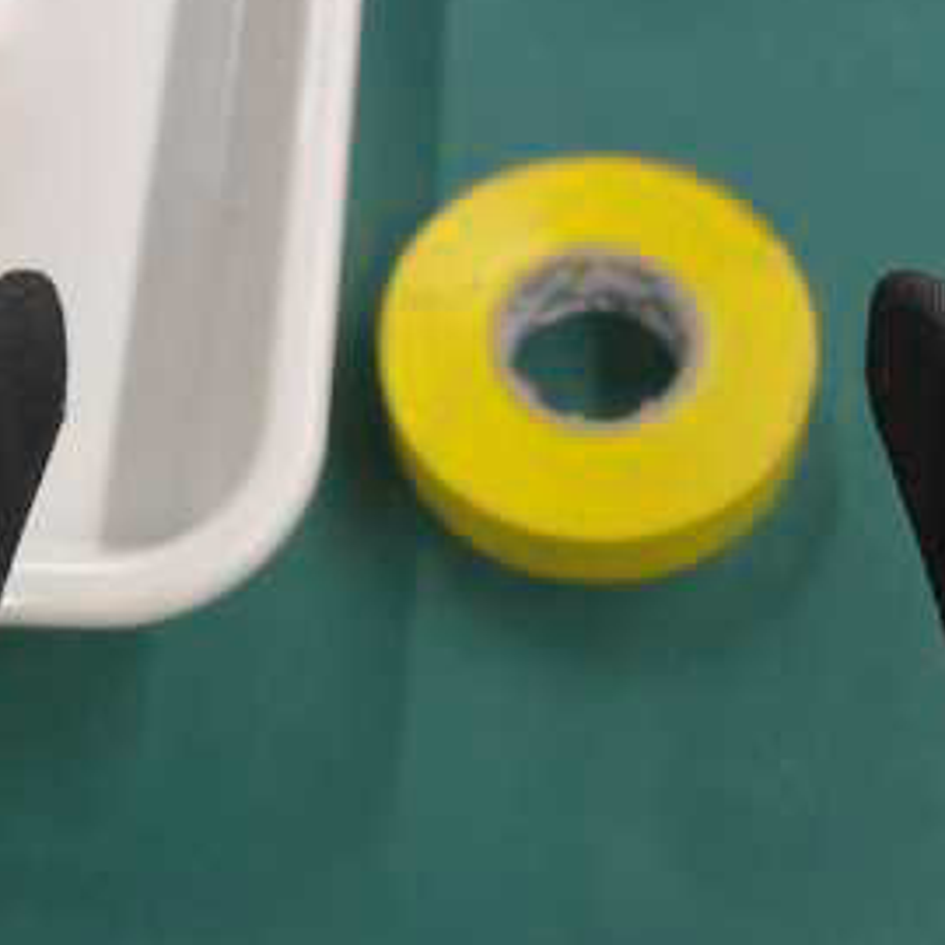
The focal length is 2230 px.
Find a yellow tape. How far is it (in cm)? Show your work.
Pixel: (561, 498)
Edges: (383, 371), (817, 371)
Apparent span = 817 − 383 = 434 px
Actual span ≈ 7.4 cm
Distance from the camera = focal length × actual span ÷ apparent span = 2230 × 7.4 ÷ 434 = 38.0 cm
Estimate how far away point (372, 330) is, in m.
0.40
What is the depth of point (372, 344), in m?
0.40
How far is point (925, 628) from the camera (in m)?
0.37
